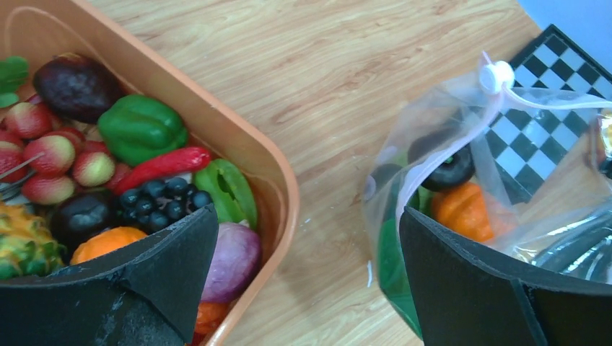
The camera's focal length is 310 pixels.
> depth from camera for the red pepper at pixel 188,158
306 mm.
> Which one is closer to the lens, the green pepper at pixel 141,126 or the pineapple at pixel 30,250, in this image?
The pineapple.
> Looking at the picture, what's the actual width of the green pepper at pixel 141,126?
82 mm.
